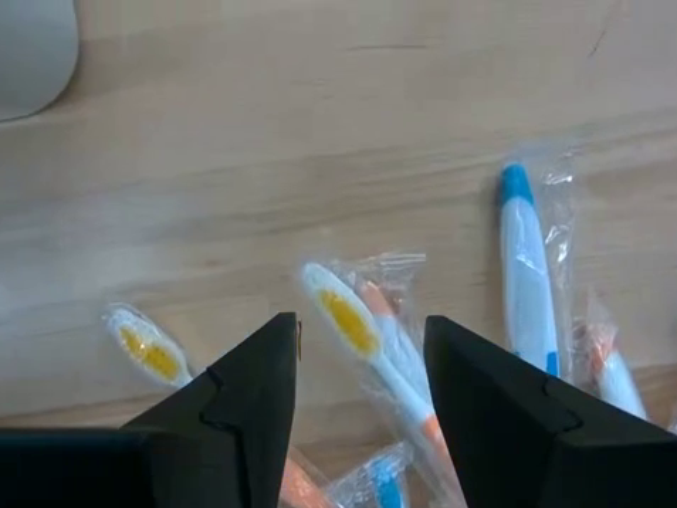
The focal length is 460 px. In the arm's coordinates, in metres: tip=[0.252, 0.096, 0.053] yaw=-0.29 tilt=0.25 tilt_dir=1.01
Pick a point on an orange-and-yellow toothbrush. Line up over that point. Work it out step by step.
Orange-and-yellow toothbrush: at (341, 315)
Where the gripper would land: (337, 303)
Offset right in the picture ≈ 0.002 m
Offset up in the picture ≈ -0.004 m
Picture right, in the arm's axes = (cos(yaw), sin(yaw)) = (cos(-0.29), sin(-0.29)) = (0.958, -0.286)
Picture up, in the arm's axes = (-sin(yaw), cos(yaw)) = (0.286, 0.958)
Move = offset right × picture right + offset up × picture up = 0.002 × (0.958, -0.286) + (-0.004) × (0.286, 0.958) = (0.001, -0.004) m
Target = tip + move = (0.252, 0.096) + (0.001, -0.004) = (0.253, 0.092) m
Length of the move = √(0.001² + (-0.004)²) = 0.004 m
Lined up before moving (within 0.02 m)? 0.004 < 0.02, so yes
